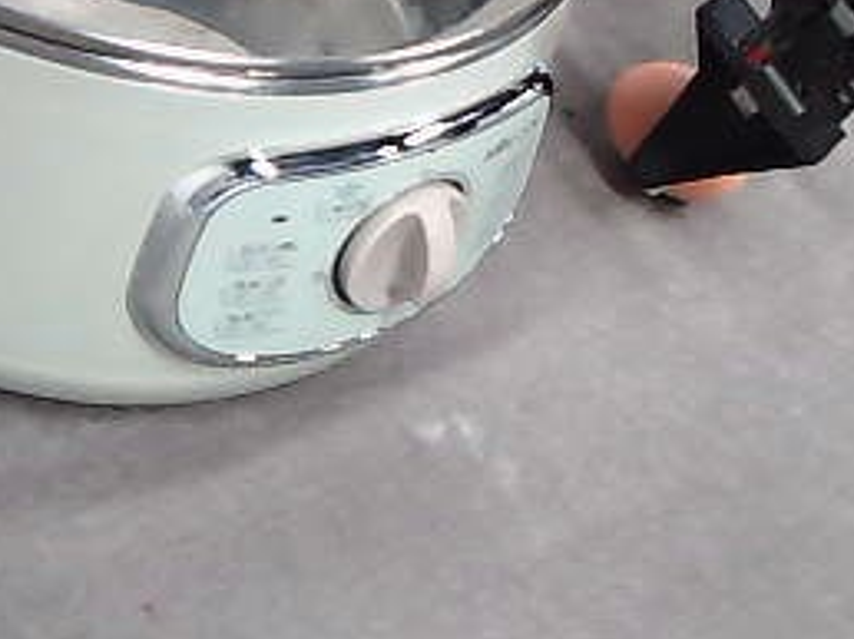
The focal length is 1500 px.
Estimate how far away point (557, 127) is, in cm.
55.5
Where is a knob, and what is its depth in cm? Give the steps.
Position in the image: (402, 259)
Edge pixels: (337, 287), (462, 224)
Size in the image = √((462 − 337)² + (287 − 224)²) = 140 px
Real size ≈ 3.4 cm
Distance from the camera = focal length × real size ÷ size in the image = 1500 × 3.4 ÷ 140 = 36.4 cm
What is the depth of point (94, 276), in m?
0.347
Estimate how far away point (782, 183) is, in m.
0.579
